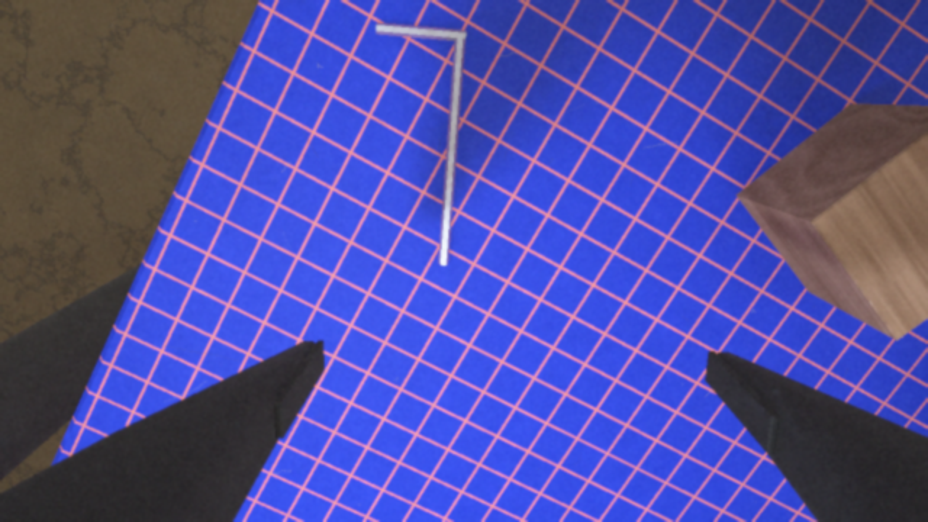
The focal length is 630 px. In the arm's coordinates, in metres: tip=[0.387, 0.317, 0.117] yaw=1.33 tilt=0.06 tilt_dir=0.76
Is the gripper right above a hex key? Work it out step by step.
Hex key: at (454, 115)
Going straight down, the gripper lands at: (492, 275)
Offset right in the image ≈ -0.014 m
Offset up in the image ≈ 0.055 m
Image right, in the arm's axes = (cos(yaw), sin(yaw)) = (cos(1.33), sin(1.33)) = (0.238, 0.971)
Image up, in the arm's axes = (-sin(yaw), cos(yaw)) = (-0.971, 0.238)
Move = offset right * image right + offset up * image up = -0.014 * (0.238, 0.971) + 0.055 * (-0.971, 0.238) = (-0.057, -0.001) m
New position = tip + move = (0.387, 0.317) + (-0.057, -0.001) = (0.330, 0.316) m
Length of the move = sqrt((-0.057)^2 + (-0.001)^2) = 0.057 m
Lined up (within 0.02 m)? 0.057 >= 0.02, so no
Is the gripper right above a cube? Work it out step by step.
Cube: at (854, 213)
Going straight down, the gripper lands at: (492, 275)
Offset right in the image ≈ 0.095 m
Offset up in the image ≈ 0.032 m
Image right, in the arm's axes = (cos(yaw), sin(yaw)) = (cos(1.33), sin(1.33)) = (0.238, 0.971)
Image up, in the arm's axes = (-sin(yaw), cos(yaw)) = (-0.971, 0.238)
Move = offset right * image right + offset up * image up = 0.095 * (0.238, 0.971) + 0.032 * (-0.971, 0.238) = (-0.008, 0.100) m
New position = tip + move = (0.387, 0.317) + (-0.008, 0.100) = (0.379, 0.417) m
Length of the move = sqrt((-0.008)^2 + 0.100^2) = 0.100 m
Lined up (within 0.02 m)? 0.100 >= 0.02, so no
